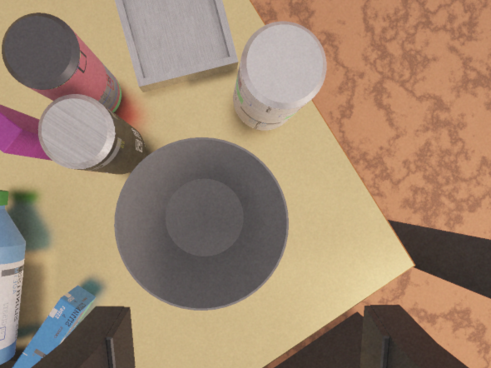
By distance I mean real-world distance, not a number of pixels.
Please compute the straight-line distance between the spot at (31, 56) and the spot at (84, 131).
Approx. 0.062m.
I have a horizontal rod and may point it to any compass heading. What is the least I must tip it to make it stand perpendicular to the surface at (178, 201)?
Approx. 90 deg.
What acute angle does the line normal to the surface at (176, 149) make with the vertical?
Approx. 75 deg.
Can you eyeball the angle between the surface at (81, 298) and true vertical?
Approx. 0 deg.
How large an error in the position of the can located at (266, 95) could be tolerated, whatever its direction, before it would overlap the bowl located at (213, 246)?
Approx. 0.032m.
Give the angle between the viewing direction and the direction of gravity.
Approx. 5 deg.
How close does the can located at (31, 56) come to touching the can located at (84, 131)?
Approx. 0.007m.
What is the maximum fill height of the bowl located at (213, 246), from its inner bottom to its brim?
Approx. 0.075m.
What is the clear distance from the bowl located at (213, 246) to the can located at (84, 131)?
Approx. 0.012m.
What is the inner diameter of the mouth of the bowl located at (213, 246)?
Approx. 0.146m.
